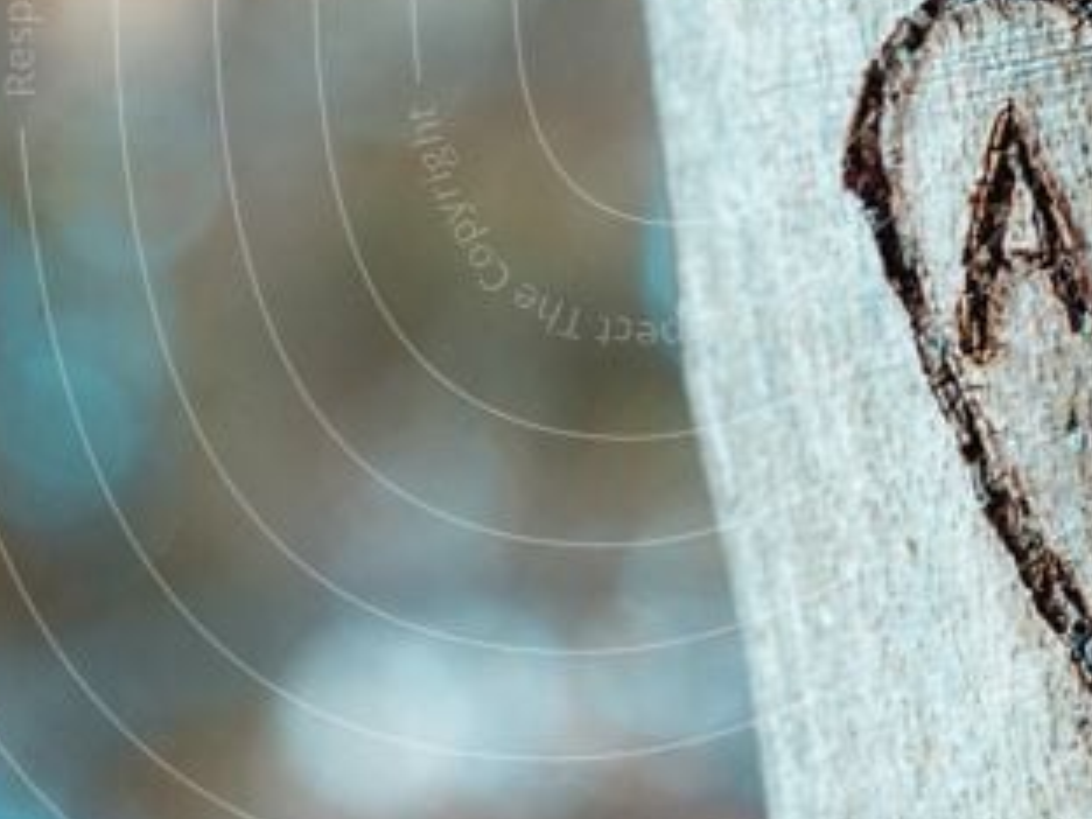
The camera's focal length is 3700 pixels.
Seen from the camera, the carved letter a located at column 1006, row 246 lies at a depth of 62.8 cm.
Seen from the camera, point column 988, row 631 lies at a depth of 63.5 cm.
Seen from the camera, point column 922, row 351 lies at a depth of 63.8 cm.
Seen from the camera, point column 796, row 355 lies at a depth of 67.0 cm.
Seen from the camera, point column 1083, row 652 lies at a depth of 62.4 cm.
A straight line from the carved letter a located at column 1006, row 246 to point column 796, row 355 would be 5.9 cm long.
